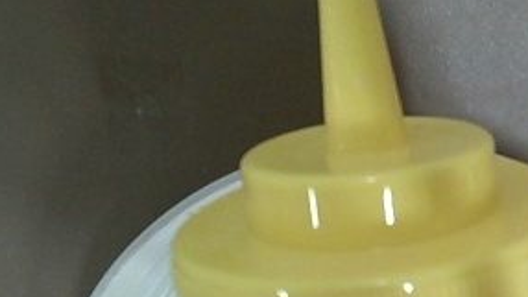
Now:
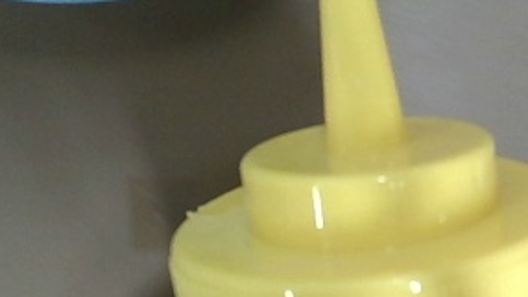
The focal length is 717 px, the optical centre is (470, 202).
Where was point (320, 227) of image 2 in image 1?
moved
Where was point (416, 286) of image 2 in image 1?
moved
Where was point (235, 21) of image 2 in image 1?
out of view
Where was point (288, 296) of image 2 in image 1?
moved
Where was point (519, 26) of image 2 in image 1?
out of view
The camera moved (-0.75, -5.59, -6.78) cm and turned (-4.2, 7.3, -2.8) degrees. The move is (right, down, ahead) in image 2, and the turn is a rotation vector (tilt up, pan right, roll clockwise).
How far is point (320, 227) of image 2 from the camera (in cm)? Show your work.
In image 1: it moved, so can't triangulate
Depth by eye: about 8.2 cm
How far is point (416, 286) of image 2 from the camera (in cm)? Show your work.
In image 1: it moved, so can't triangulate
Depth by eye: about 7.8 cm
